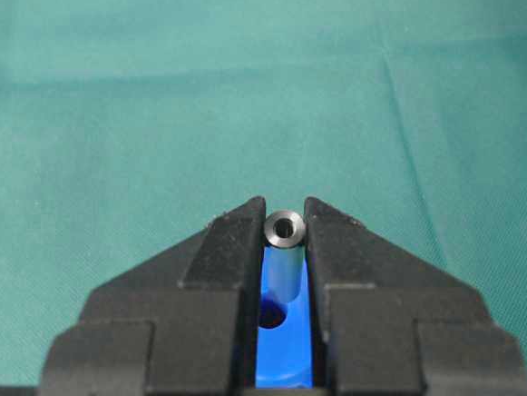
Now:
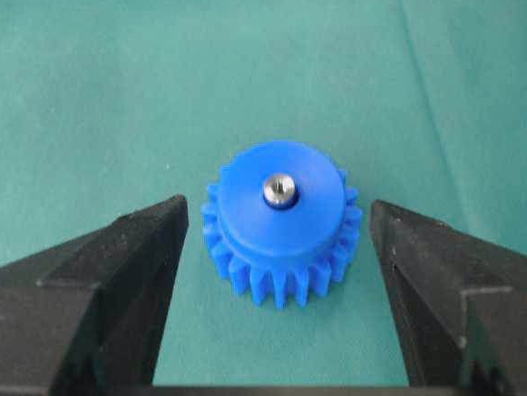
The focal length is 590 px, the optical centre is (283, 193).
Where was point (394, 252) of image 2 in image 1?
on the gripper
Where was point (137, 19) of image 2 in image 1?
[126, 106]
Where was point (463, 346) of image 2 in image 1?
on the gripper
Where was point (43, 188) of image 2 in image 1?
[23, 288]
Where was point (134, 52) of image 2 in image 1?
[122, 140]
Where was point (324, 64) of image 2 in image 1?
[316, 153]
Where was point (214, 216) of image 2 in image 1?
hidden
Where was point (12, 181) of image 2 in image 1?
out of view
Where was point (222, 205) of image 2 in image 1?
hidden
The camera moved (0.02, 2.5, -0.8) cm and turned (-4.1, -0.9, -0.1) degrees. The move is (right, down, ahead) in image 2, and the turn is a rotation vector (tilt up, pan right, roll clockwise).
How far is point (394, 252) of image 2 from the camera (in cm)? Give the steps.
Match in image 1: it moves with the camera, so can't triangulate
Depth by eye: about 14.6 cm
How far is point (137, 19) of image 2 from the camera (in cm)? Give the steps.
Match in image 1: (126, 106)
Lens distortion: small
Without the rotation = (126, 106) rotated by (4.1, 0.9, 0.1) degrees = (134, 63)
Shift in y = 63 - 19 = 44 px
Pixels from centre = 63 - 193 = -130 px
Depth = (focal length * move down - pixels from centre * move ahead) / shift = (590 * 2.5 - (-130) * (-0.8)) / 44 = (1475 - 104) / 44 = 1371 / 44 = 31.2 cm
